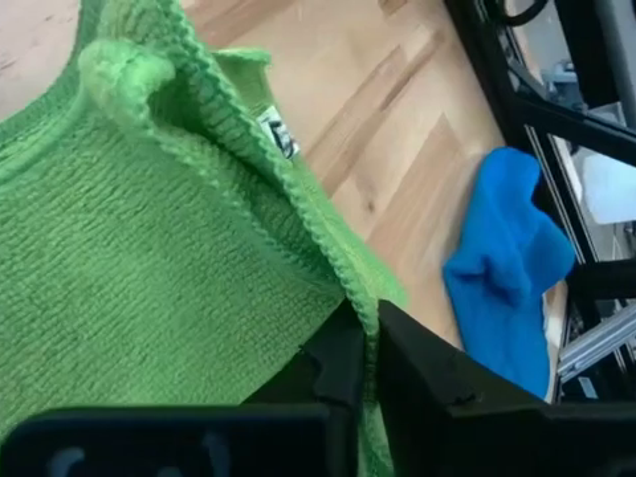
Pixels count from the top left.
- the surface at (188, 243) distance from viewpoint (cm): 14
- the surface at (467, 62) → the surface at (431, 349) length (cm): 33
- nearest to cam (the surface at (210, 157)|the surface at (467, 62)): surface at (210, 157)
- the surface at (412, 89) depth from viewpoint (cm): 28
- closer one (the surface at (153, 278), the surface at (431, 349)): surface at (431, 349)
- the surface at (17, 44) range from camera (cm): 12
